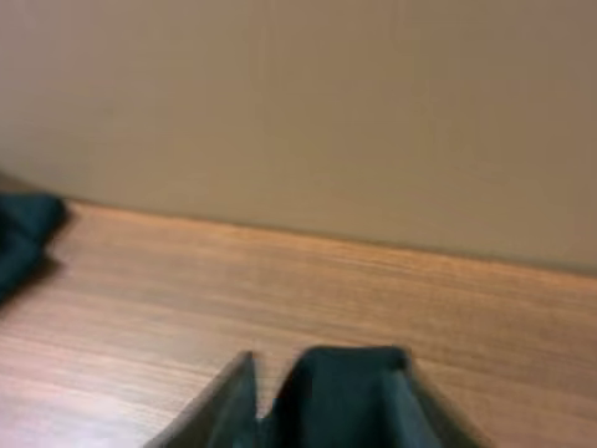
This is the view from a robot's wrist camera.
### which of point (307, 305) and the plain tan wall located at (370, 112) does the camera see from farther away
point (307, 305)

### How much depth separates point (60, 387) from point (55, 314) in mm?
48

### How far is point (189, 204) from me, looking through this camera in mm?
377

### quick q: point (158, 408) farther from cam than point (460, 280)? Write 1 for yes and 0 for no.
0

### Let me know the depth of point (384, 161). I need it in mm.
272

